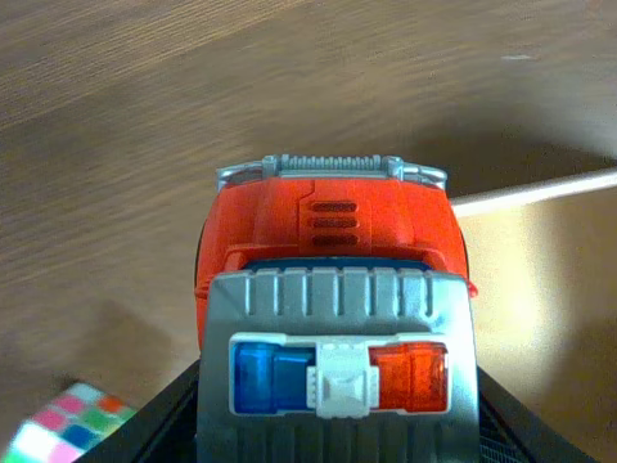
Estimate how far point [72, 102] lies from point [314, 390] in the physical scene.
30.5 centimeters
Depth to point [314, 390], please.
6.2 centimeters
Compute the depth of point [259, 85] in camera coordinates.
28.7 centimeters
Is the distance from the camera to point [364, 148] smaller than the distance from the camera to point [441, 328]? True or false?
false
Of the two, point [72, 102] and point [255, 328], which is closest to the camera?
point [255, 328]
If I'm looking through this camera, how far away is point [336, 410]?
6.2 centimeters
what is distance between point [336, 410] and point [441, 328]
2.1 centimeters
